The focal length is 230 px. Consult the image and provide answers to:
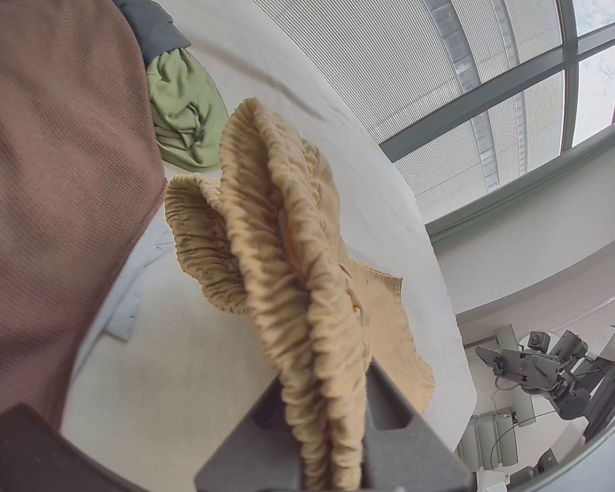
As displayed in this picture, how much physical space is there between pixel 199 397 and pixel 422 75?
1520 millimetres

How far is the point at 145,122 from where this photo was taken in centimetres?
14.4

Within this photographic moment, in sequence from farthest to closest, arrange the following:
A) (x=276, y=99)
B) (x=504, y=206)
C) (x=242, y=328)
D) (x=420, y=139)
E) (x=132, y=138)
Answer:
(x=504, y=206)
(x=420, y=139)
(x=276, y=99)
(x=242, y=328)
(x=132, y=138)

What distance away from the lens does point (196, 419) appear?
12.1cm

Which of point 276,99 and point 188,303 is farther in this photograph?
point 276,99

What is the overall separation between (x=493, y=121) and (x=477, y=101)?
24.3 cm

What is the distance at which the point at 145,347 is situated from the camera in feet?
0.393

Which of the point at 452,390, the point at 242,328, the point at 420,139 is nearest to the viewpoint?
the point at 242,328

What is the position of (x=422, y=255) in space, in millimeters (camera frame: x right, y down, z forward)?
(468, 44, 855)

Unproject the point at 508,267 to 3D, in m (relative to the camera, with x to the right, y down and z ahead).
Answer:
(1.713, 0.218, 1.493)

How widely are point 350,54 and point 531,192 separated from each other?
1928 millimetres

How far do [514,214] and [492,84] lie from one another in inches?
46.99

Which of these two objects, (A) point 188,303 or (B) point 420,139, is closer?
(A) point 188,303

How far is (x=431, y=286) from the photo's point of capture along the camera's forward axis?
78.2cm

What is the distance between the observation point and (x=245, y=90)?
0.304m

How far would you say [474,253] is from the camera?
5.658 feet

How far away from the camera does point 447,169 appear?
1.459m

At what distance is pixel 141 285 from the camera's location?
0.131 meters

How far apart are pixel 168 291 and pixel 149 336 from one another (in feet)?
0.110

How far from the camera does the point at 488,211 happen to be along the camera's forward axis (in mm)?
1625

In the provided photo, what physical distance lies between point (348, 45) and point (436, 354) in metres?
1.313

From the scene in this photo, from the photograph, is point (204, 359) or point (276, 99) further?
point (276, 99)

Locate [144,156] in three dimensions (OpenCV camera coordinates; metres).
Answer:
(-0.124, -0.064, 0.142)
